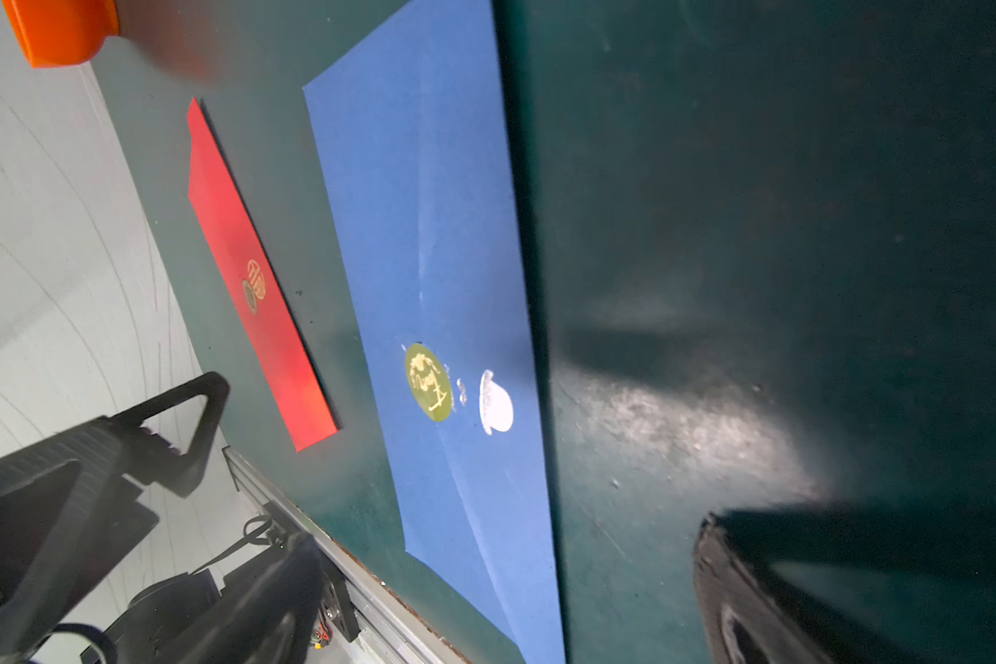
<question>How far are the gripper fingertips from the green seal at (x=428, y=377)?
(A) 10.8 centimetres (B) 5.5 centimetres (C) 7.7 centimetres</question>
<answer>C</answer>
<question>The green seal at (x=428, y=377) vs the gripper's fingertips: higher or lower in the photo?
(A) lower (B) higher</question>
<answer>B</answer>
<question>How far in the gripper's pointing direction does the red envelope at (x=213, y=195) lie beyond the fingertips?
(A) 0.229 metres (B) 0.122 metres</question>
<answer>A</answer>
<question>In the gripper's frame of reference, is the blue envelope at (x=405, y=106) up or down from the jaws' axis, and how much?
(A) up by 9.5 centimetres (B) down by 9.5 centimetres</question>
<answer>A</answer>
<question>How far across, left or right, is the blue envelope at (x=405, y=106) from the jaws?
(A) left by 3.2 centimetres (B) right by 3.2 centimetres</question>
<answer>A</answer>
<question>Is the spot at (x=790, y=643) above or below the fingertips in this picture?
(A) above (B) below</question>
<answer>B</answer>
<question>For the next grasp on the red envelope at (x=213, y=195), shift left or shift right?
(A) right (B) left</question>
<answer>B</answer>
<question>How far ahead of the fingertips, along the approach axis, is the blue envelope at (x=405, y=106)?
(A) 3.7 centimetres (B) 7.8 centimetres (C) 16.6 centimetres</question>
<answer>B</answer>
